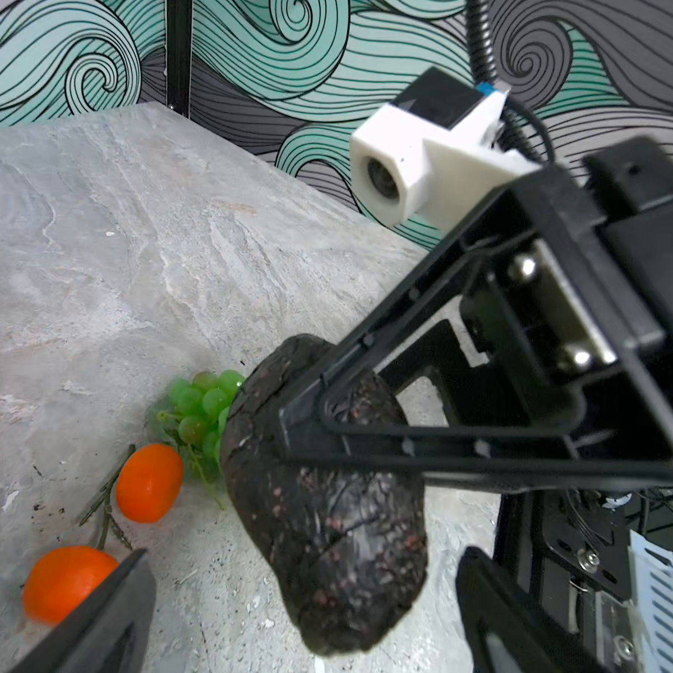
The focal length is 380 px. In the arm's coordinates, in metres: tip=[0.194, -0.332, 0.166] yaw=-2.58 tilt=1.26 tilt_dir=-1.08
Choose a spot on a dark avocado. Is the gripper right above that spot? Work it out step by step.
Dark avocado: at (329, 512)
Going straight down, the gripper lands at: (302, 565)
Offset right in the picture ≈ 0.003 m
Offset up in the picture ≈ 0.005 m
Picture right, in the arm's axes = (cos(yaw), sin(yaw)) = (cos(-2.58), sin(-2.58)) = (-0.846, -0.533)
Picture up, in the arm's axes = (-sin(yaw), cos(yaw)) = (0.533, -0.846)
Move = offset right · picture right + offset up · picture up = 0.003 · (-0.846, -0.533) + 0.005 · (0.533, -0.846) = (0.000, -0.006) m
New position = tip + move = (0.194, -0.332) + (0.000, -0.006) = (0.194, -0.338) m
Distance to move = √(0.000² + (-0.006)²) = 0.006 m
Lined up (within 0.02 m)? 0.006 < 0.02, so yes
